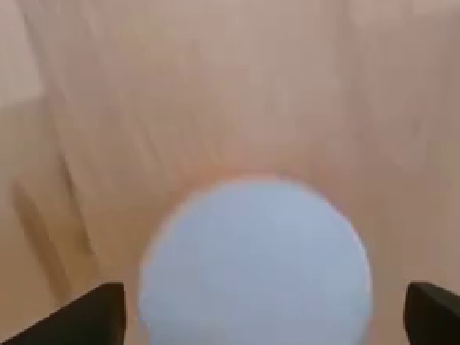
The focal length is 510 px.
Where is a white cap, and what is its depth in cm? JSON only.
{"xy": [254, 303], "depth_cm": 9.7}
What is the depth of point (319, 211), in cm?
9.5
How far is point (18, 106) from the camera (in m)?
0.15
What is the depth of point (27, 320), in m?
0.16
